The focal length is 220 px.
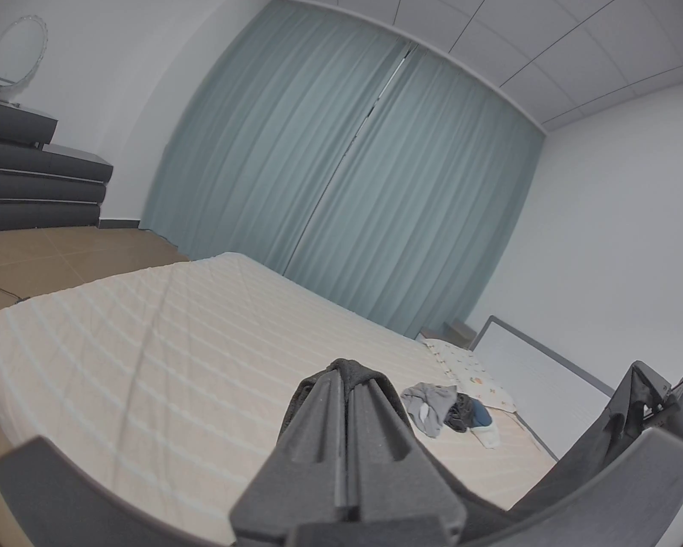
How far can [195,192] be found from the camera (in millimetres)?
1660

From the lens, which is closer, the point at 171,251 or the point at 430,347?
the point at 430,347

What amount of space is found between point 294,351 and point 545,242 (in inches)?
76.14

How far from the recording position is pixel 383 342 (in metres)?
1.273

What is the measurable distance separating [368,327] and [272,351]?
0.812 m

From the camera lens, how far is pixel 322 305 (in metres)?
1.387

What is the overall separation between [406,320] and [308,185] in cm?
140.4

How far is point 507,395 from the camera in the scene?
3.415 feet

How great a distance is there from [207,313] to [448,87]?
2487mm

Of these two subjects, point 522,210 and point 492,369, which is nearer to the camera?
point 492,369

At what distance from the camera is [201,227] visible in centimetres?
171.3

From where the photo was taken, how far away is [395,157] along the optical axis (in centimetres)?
163.5

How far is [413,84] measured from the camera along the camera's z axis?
1.514 meters

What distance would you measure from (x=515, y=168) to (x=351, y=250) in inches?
71.27

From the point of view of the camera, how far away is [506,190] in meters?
1.696

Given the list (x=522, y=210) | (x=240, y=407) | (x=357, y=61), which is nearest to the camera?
(x=240, y=407)

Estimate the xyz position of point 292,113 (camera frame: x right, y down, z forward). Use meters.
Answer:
(-0.417, -1.321, 1.557)

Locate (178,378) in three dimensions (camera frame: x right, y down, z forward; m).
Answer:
(-0.364, 0.238, 0.402)

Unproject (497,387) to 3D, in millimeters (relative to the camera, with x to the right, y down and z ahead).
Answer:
(914, 681, 1051)

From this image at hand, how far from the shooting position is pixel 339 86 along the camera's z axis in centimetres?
151.7

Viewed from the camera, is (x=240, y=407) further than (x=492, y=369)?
No

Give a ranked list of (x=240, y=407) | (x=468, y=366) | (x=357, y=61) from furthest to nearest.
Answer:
(x=357, y=61), (x=468, y=366), (x=240, y=407)

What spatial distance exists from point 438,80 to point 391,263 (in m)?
1.786
